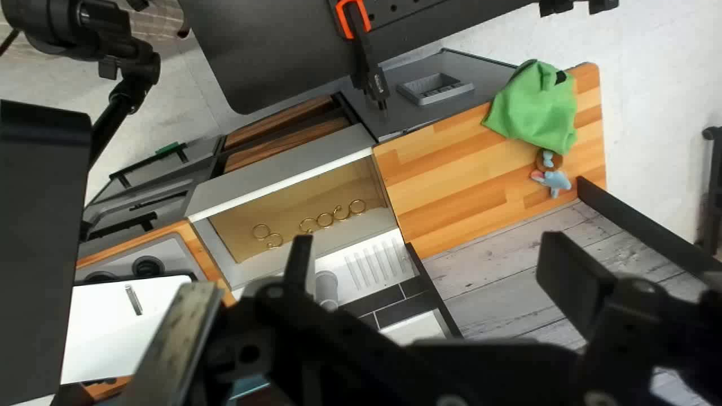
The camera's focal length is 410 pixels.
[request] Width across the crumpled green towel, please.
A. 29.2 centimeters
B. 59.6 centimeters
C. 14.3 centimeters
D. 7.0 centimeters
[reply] C
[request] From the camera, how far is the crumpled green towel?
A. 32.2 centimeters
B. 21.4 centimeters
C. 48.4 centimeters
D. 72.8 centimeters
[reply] D
